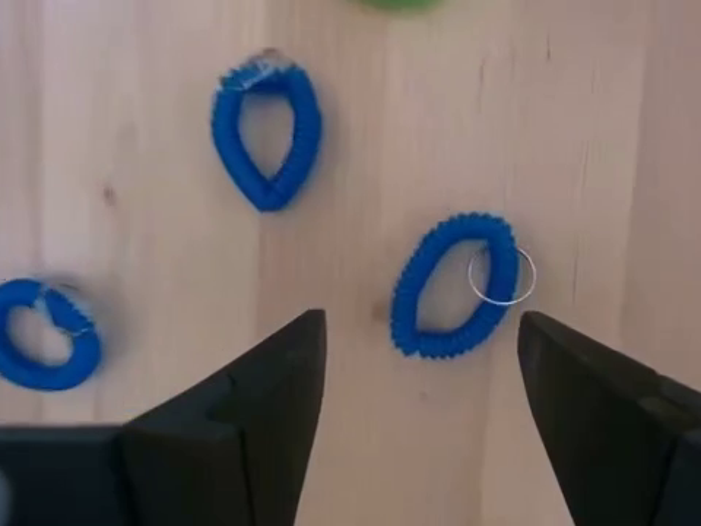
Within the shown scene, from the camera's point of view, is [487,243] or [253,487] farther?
[487,243]

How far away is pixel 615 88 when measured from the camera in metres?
0.169

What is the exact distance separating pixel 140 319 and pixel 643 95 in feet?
0.718

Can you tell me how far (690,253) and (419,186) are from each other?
10.7 centimetres

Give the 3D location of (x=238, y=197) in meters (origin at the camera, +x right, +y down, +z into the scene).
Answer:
(-0.045, -0.027, 0.197)

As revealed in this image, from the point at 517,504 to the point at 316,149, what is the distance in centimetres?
16.3

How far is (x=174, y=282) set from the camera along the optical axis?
20.3 cm

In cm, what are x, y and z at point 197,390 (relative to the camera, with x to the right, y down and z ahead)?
(-2.2, 1.9, 7.0)

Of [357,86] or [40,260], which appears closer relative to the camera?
[357,86]

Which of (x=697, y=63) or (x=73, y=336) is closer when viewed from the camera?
(x=697, y=63)

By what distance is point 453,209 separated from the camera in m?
0.183

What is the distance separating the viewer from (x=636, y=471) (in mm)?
64

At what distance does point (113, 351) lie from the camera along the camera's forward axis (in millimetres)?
210

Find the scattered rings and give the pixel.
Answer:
(453, 285)

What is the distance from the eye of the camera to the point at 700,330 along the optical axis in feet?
0.567

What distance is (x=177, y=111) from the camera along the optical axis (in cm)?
19.9

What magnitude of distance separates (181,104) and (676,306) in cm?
21.2

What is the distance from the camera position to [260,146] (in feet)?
0.629
